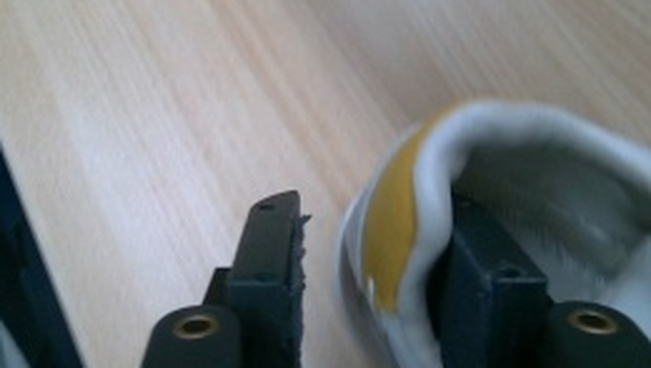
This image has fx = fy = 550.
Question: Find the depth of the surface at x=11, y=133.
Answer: 175 mm.

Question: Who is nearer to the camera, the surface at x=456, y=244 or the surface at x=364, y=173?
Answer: The surface at x=456, y=244.

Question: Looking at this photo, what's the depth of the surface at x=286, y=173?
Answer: 162 mm.

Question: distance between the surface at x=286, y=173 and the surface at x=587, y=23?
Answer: 103 mm.

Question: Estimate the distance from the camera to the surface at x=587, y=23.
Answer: 168 mm.

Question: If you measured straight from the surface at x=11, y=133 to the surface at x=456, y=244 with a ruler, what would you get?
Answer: 154 mm.

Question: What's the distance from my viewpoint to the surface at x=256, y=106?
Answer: 170 mm.

